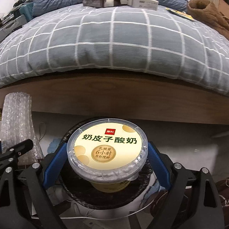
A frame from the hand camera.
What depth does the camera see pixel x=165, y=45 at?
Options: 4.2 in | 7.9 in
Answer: 4.2 in
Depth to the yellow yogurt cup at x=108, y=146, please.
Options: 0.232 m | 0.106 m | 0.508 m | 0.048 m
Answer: 0.106 m
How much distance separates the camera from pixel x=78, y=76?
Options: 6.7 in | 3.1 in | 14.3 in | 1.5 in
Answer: 6.7 in
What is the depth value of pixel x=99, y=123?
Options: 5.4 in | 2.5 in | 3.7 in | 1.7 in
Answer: 5.4 in
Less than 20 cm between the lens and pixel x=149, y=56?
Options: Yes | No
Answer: Yes
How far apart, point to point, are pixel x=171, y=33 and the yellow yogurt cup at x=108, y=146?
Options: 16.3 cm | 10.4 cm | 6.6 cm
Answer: 16.3 cm
